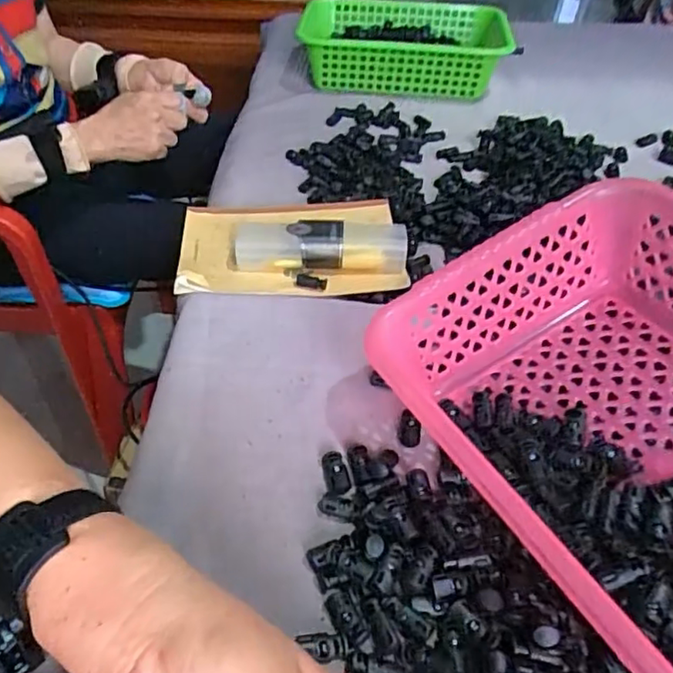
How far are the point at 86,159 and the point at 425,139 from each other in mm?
424

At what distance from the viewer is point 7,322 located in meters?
0.839

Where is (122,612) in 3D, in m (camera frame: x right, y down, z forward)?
(-0.087, 0.112, 0.238)

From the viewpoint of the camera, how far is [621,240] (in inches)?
17.47

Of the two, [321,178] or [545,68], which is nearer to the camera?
[321,178]

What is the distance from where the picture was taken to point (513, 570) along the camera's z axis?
13.76 inches

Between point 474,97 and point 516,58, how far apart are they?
0.729 feet

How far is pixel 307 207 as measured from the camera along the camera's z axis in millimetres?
662

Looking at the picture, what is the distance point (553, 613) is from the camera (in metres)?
0.331

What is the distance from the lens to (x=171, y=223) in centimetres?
80.4

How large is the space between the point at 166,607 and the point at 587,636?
22.4cm

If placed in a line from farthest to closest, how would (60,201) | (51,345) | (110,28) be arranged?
1. (110,28)
2. (51,345)
3. (60,201)

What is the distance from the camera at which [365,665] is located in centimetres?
30.5

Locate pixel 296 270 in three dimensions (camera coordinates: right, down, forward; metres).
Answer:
(-0.038, -0.061, 0.567)

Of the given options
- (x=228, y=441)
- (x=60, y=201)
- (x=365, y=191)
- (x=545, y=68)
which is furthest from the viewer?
(x=545, y=68)

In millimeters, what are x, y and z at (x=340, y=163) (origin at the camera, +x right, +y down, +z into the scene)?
(3, -200, 716)

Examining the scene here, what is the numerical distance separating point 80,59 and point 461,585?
2.853ft

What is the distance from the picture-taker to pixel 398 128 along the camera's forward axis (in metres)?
0.824

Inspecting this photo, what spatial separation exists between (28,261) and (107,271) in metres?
0.101

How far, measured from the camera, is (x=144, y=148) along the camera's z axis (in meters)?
0.739

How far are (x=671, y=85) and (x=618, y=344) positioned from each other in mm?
715

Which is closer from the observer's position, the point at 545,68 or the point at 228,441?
the point at 228,441
